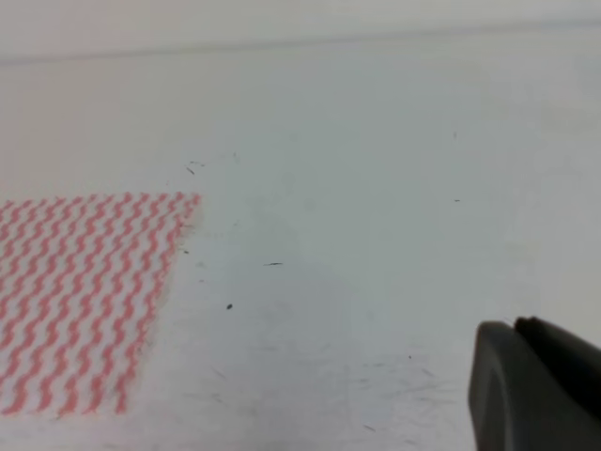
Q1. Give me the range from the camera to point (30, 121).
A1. 55.4 centimeters

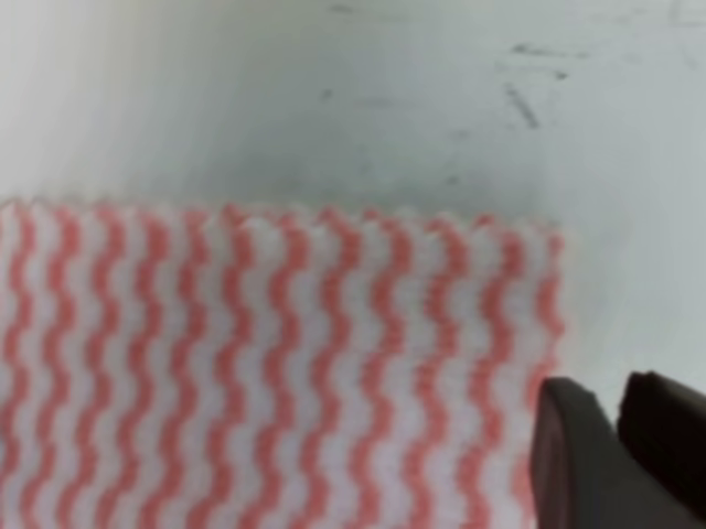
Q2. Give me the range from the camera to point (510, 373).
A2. 17.5 centimeters

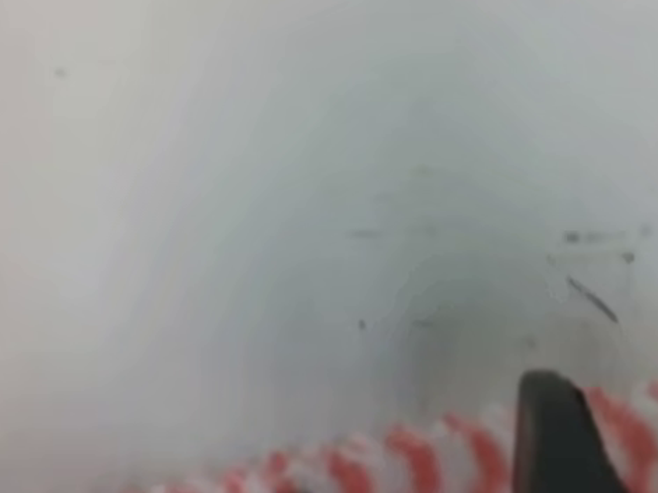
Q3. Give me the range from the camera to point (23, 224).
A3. 26.4 centimeters

